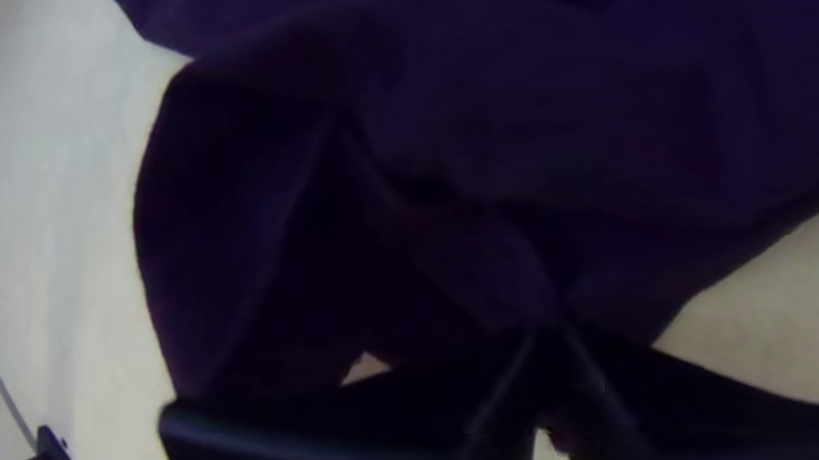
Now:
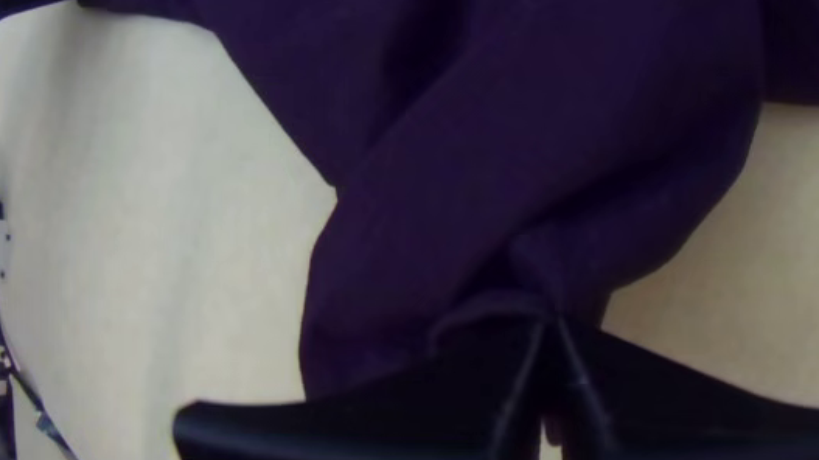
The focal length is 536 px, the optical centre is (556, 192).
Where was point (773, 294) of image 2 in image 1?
out of view
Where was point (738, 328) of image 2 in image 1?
out of view
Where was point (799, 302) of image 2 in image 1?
out of view
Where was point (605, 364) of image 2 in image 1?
on the gripper
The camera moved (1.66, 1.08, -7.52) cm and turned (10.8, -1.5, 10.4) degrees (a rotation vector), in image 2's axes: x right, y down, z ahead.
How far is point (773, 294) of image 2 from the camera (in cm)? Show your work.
Same point in image 1: out of view, so can't triangulate
Depth by eye ≈ 18.6 cm
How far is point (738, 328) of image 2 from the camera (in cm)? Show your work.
Same point in image 1: out of view, so can't triangulate
Depth by eye ≈ 18.7 cm
